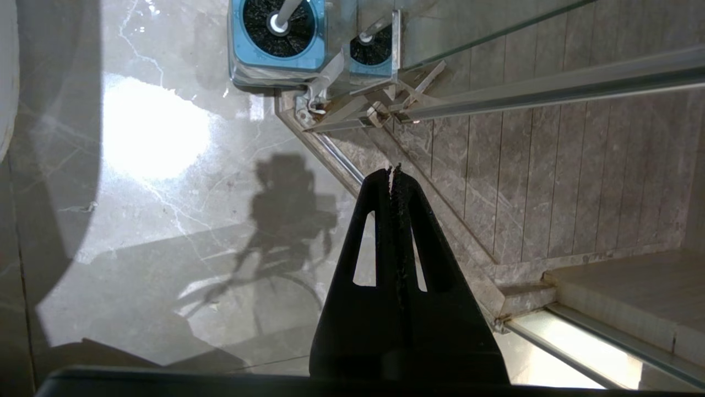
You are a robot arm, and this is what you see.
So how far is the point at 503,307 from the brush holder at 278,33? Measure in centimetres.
69.7 centimetres
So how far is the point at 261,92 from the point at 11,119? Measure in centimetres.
31.4 centimetres
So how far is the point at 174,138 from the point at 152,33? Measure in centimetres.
14.5 centimetres
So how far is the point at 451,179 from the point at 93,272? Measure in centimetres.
60.8 centimetres
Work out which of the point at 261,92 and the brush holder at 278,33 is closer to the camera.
The brush holder at 278,33
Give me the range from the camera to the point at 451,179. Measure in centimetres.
68.8 centimetres
